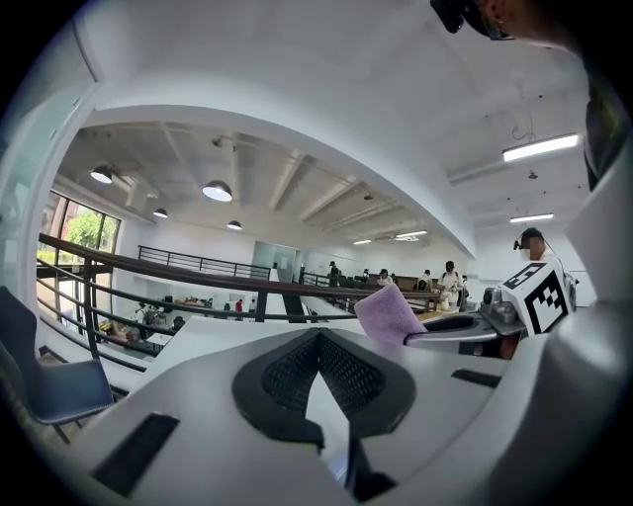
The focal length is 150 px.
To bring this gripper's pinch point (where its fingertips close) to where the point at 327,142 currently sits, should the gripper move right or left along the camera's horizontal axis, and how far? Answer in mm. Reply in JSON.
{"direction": "right", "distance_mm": 100}

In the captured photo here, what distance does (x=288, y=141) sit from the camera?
1.139m

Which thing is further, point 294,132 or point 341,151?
point 341,151

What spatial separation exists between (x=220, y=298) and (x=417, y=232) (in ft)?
25.834

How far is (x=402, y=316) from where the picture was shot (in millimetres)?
154

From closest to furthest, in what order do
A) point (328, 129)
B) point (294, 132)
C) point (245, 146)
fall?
point (294, 132) < point (328, 129) < point (245, 146)

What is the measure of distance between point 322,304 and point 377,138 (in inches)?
181.20

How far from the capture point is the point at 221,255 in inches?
218.91

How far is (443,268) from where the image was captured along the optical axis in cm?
434.7

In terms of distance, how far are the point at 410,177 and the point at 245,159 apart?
12.834 feet

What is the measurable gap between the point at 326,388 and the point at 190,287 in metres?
6.559

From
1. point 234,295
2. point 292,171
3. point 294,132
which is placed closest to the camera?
point 294,132

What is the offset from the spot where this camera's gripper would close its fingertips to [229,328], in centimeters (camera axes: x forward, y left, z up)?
(52.8, 43.3, -30.7)

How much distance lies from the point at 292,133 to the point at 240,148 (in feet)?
9.714

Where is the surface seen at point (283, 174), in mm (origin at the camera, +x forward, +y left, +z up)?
(4036, 959, 2410)

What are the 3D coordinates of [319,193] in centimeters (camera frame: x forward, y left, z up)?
(492.4, -14.0, 217.0)

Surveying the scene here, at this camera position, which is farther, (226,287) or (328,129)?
(328,129)

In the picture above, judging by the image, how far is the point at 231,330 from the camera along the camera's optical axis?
622 mm

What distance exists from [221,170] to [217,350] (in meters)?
4.987

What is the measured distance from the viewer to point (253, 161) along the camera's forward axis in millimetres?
3491

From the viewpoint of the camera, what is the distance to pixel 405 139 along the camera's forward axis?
1.792 metres

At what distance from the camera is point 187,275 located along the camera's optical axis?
719mm

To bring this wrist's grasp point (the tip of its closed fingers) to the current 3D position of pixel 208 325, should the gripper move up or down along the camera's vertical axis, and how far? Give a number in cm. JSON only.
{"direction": "down", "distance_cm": 28.6}

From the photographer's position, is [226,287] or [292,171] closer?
[226,287]

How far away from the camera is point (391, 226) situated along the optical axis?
5.705 metres

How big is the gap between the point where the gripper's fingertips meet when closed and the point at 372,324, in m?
0.100

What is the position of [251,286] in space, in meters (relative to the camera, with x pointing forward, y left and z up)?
(0.882, 0.401, -0.190)
